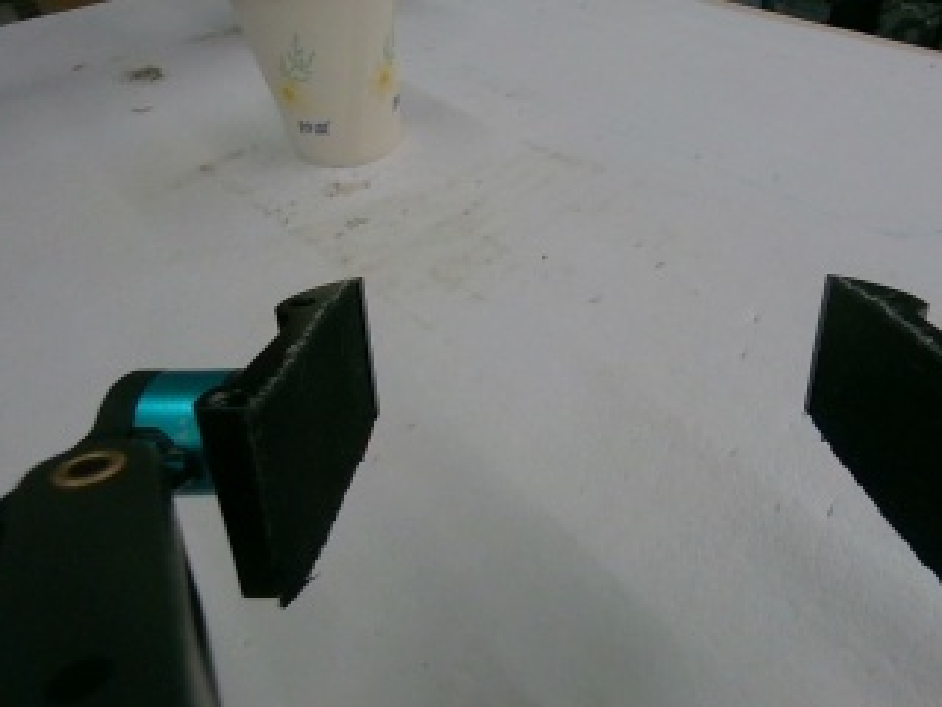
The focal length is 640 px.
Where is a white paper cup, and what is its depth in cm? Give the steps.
Pixel: (322, 39)
Edges: (268, 85), (398, 77)
Apparent size = sqrt((398 - 268)**2 + (85 - 77)**2) = 130 px
True size ~ 5.6 cm
Distance = focal length * true size / apparent size = 640 * 5.6 / 130 = 27.6 cm
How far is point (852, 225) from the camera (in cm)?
25.9
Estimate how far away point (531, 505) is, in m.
0.171
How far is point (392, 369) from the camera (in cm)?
20.8
